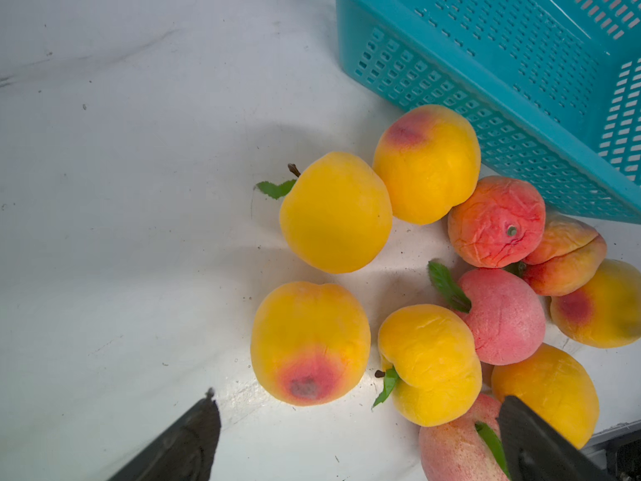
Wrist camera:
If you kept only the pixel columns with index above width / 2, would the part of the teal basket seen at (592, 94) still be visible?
yes
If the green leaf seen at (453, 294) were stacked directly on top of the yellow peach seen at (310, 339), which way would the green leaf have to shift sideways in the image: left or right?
left
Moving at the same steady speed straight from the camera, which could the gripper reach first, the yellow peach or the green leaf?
the yellow peach
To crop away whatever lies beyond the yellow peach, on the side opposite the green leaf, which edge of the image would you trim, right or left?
left
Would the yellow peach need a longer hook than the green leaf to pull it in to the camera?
no
